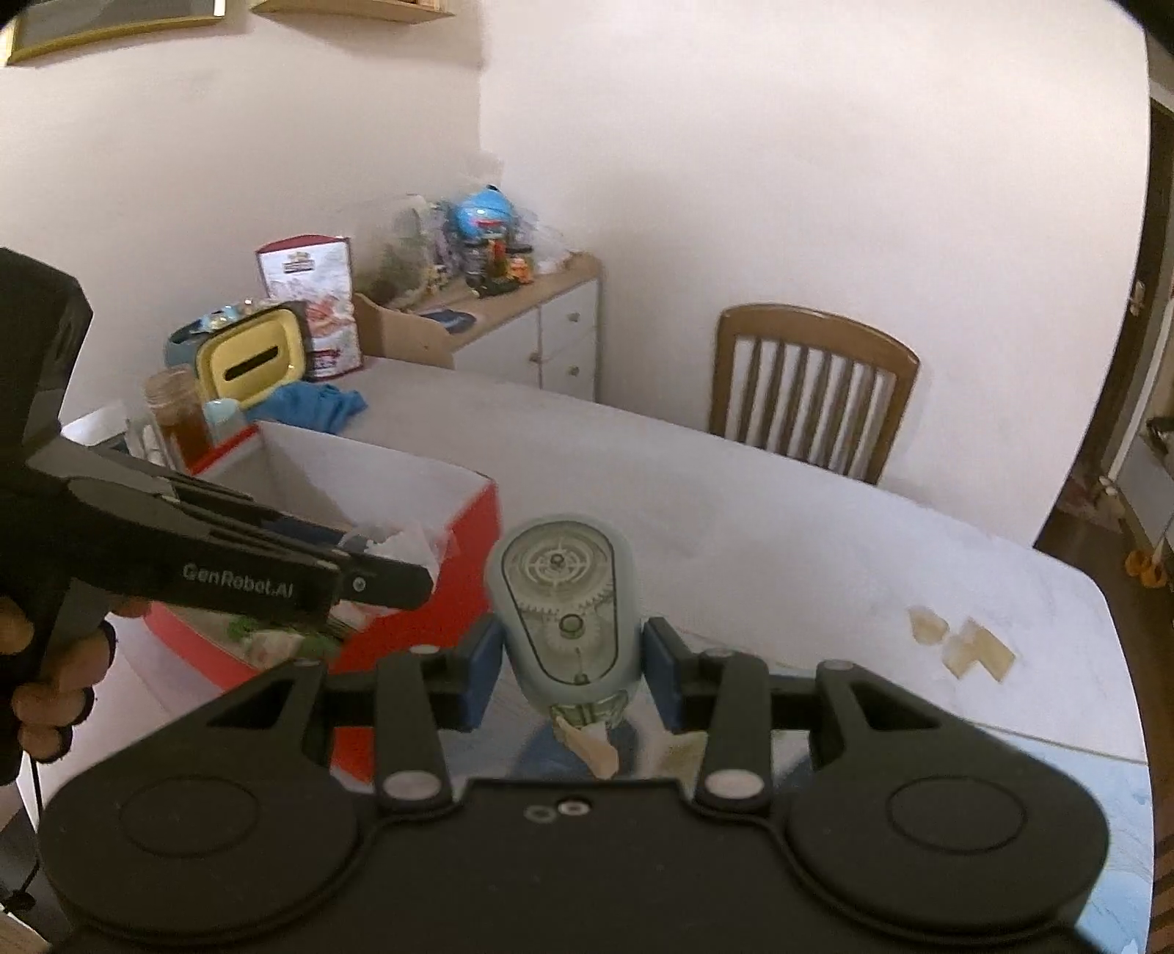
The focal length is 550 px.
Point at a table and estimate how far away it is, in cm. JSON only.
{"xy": [808, 529], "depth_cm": 51.5}
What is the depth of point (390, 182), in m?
0.98
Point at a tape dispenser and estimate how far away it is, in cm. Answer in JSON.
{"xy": [566, 602], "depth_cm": 13.5}
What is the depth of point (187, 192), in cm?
58.8
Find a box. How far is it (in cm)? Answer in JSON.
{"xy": [412, 507], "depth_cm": 43.9}
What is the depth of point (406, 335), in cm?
83.1
